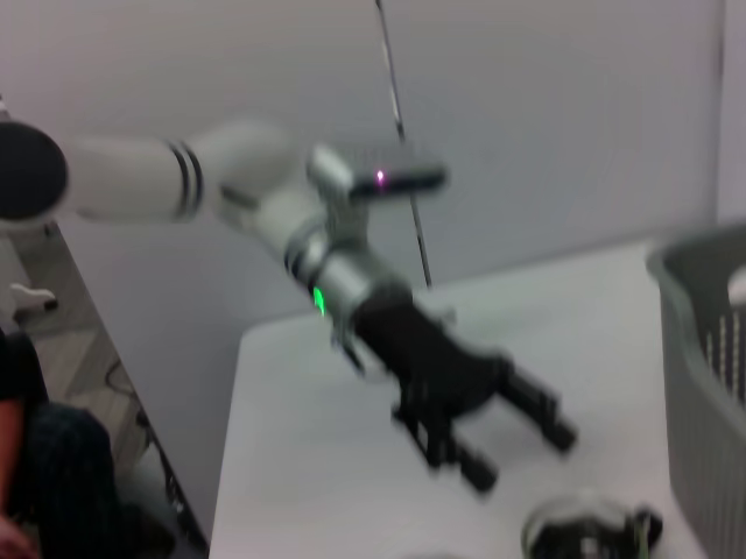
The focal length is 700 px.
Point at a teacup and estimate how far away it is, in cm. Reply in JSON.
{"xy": [590, 531], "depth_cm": 45.1}
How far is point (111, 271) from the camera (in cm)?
80.1
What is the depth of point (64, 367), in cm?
224.6
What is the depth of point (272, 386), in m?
0.731
